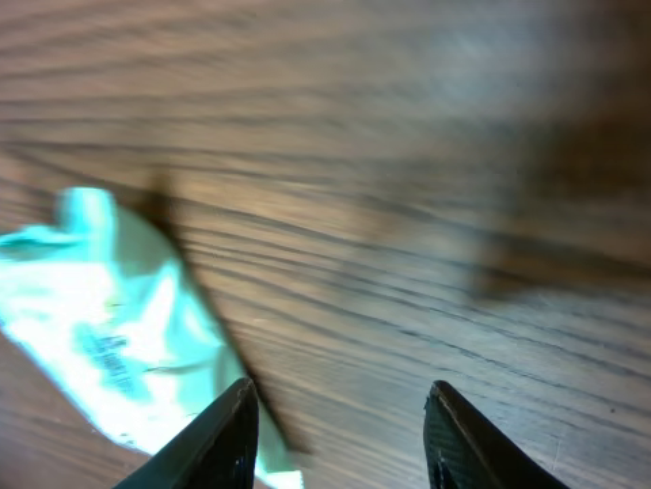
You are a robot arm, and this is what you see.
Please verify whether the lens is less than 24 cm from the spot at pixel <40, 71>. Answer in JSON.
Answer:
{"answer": true}
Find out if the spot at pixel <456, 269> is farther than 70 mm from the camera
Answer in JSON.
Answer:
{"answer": true}
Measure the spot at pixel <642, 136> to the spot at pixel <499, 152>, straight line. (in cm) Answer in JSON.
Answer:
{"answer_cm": 2.4}
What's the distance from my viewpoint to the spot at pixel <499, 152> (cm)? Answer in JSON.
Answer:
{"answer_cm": 8.7}
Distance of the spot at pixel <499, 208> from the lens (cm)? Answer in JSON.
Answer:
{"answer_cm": 9.2}
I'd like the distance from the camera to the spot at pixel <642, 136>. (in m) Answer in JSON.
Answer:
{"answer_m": 0.075}
